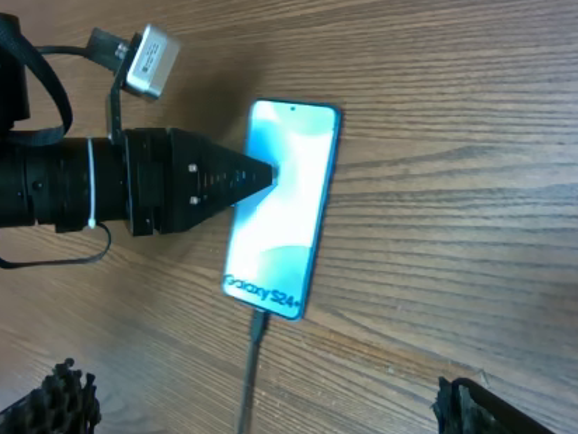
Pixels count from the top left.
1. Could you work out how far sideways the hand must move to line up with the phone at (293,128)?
right by 0.012 m
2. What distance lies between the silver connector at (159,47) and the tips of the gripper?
0.250 m
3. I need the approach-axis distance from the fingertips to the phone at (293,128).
0.266 m
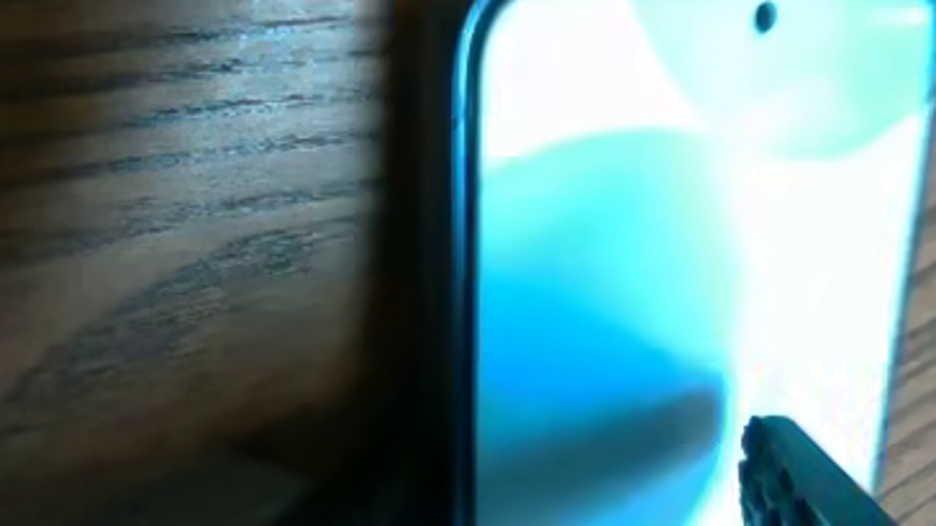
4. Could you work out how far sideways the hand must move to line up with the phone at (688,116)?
right by 0.015 m
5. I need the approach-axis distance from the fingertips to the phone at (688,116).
0.016 m
